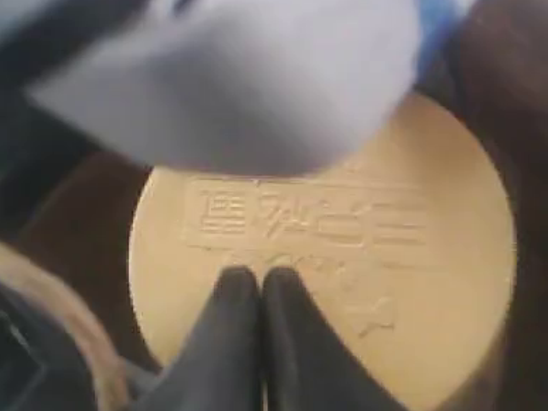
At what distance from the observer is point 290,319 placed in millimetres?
100

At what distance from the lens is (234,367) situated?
87mm

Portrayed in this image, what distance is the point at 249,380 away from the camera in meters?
0.09

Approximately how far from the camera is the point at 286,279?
0.12 metres

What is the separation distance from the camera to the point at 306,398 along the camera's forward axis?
0.08 meters

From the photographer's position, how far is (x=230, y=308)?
0.10 meters

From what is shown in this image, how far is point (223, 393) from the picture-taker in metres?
0.08

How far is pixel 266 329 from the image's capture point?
10.2 centimetres

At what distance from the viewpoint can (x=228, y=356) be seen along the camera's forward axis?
3.53 inches
